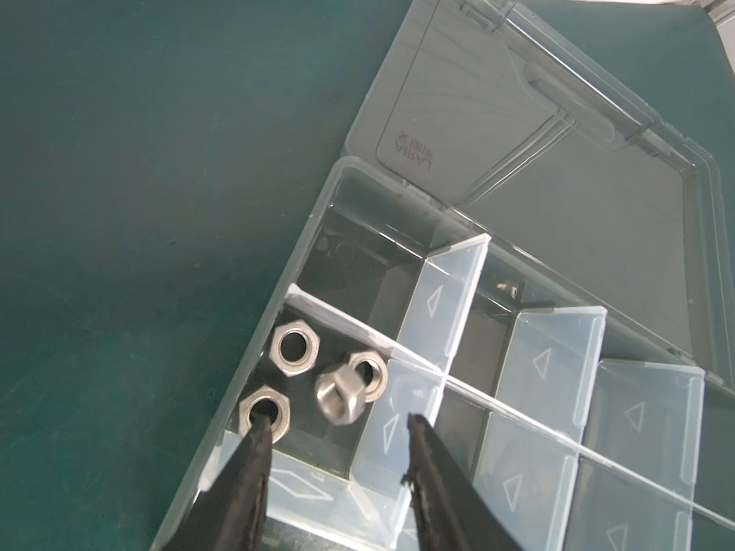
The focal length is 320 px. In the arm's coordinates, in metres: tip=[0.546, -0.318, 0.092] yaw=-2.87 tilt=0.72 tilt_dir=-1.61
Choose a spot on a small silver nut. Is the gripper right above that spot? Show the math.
Small silver nut: at (292, 366)
Where the gripper would land: (300, 396)
Gap right in the picture: about -0.006 m
Gap up in the picture: about 0.014 m
Picture right, in the arm's axes = (cos(yaw), sin(yaw)) = (cos(-2.87), sin(-2.87)) = (-0.963, -0.268)
Picture up, in the arm's axes = (-sin(yaw), cos(yaw)) = (0.268, -0.963)
Move = gap right * picture right + gap up * picture up = -0.006 * (-0.963, -0.268) + 0.014 * (0.268, -0.963) = (0.010, -0.012) m
Target = tip + move = (0.546, -0.318) + (0.010, -0.012) = (0.556, -0.330) m
Distance to move = sqrt(0.010^2 + (-0.012)^2) = 0.016 m
Lined up (within 0.02 m)? 0.016 < 0.02, so yes
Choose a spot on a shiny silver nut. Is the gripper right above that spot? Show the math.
Shiny silver nut: at (339, 384)
Where the gripper would land: (300, 396)
Gap right in the picture: about 0.017 m
Gap up in the picture: about 0.007 m
Picture right, in the arm's axes = (cos(yaw), sin(yaw)) = (cos(-2.87), sin(-2.87)) = (-0.963, -0.268)
Picture up, in the arm's axes = (-sin(yaw), cos(yaw)) = (0.268, -0.963)
Move = gap right * picture right + gap up * picture up = 0.017 * (-0.963, -0.268) + 0.007 * (0.268, -0.963) = (-0.014, -0.011) m
Target = tip + move = (0.546, -0.318) + (-0.014, -0.011) = (0.532, -0.329) m
Distance to move = sqrt((-0.014)^2 + (-0.011)^2) = 0.018 m
Lined up (within 0.02 m)? 0.018 < 0.02, so yes
